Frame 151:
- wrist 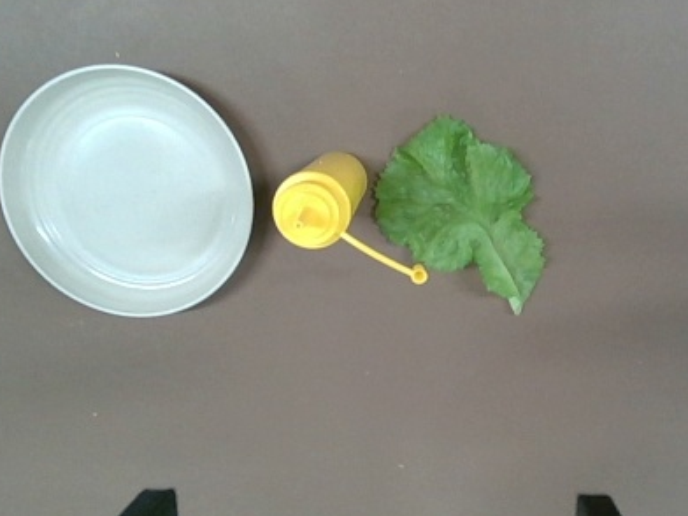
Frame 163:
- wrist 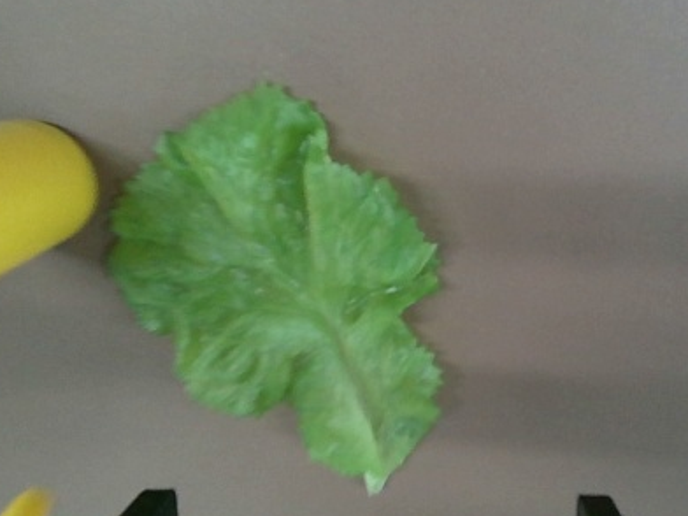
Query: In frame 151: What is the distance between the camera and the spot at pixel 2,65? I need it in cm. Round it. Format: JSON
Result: {"value_cm": 56}
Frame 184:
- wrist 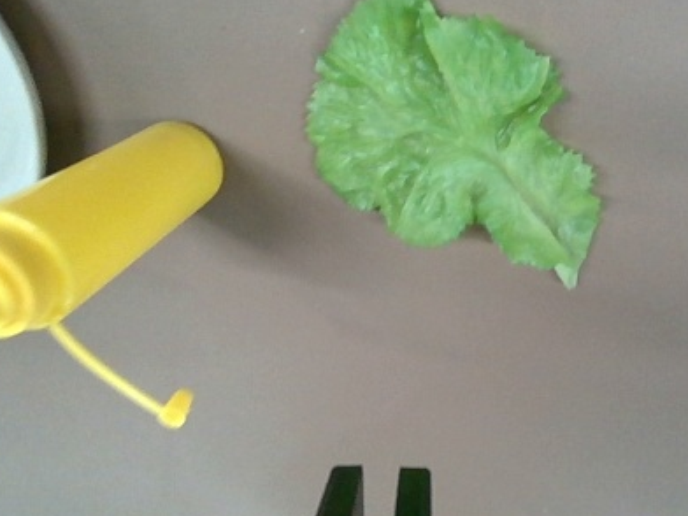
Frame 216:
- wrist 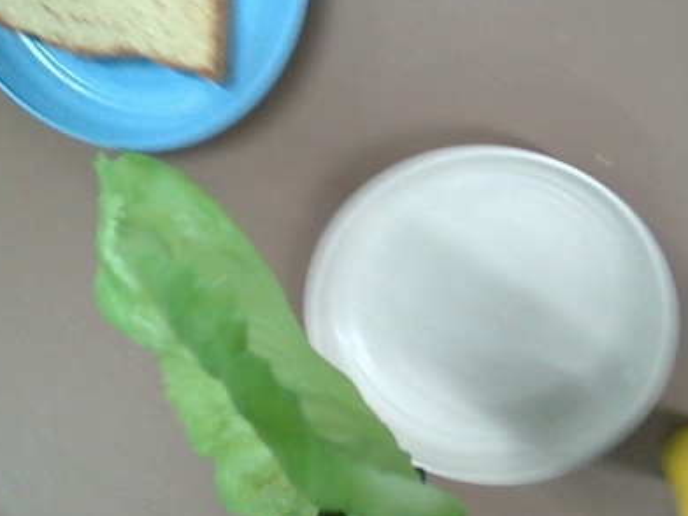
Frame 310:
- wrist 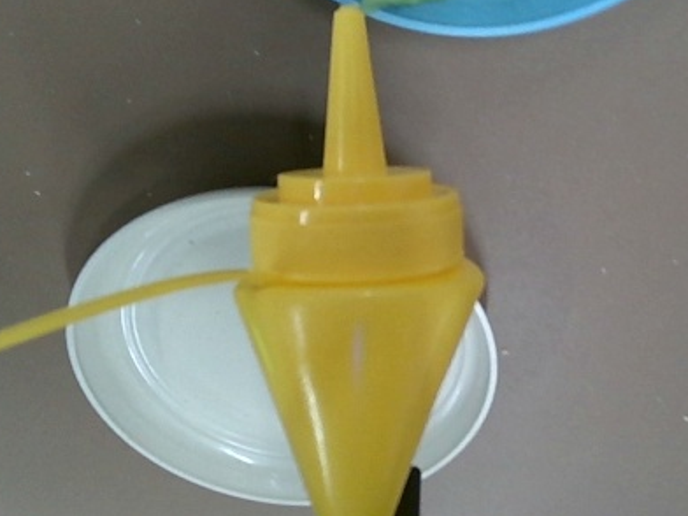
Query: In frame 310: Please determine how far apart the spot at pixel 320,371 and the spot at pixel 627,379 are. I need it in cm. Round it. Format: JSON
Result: {"value_cm": 28}
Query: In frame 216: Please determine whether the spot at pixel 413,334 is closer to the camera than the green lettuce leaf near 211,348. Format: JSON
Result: {"value": false}
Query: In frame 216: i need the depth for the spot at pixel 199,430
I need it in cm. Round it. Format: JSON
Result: {"value_cm": 17}
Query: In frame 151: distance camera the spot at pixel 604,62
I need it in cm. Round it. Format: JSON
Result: {"value_cm": 50}
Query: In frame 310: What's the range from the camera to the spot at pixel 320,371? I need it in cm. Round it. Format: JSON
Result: {"value_cm": 11}
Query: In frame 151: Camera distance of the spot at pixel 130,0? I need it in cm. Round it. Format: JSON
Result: {"value_cm": 53}
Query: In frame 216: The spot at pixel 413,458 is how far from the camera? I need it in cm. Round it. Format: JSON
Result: {"value_cm": 40}
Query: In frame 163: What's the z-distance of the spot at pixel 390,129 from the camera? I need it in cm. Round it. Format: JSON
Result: {"value_cm": 25}
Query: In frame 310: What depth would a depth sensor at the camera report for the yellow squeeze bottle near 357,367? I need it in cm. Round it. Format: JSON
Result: {"value_cm": 11}
